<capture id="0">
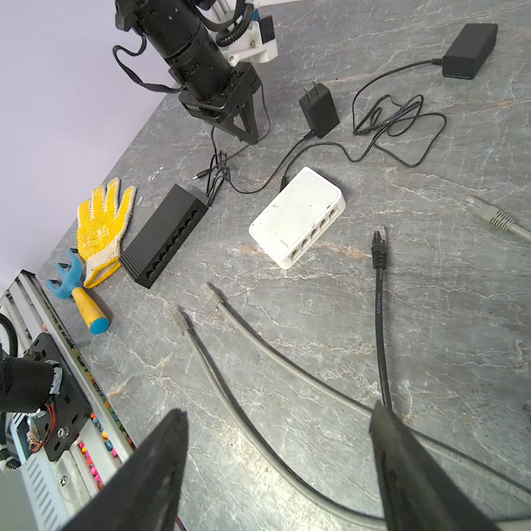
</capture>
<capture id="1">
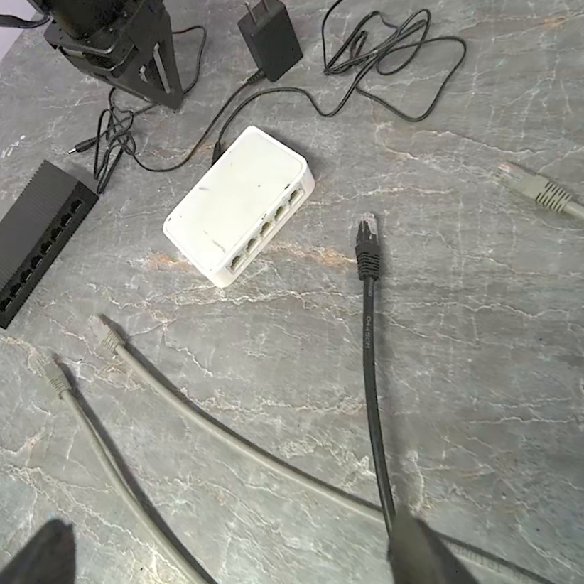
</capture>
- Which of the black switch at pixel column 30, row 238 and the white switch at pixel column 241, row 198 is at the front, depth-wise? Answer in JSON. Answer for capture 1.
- {"value": "white switch"}
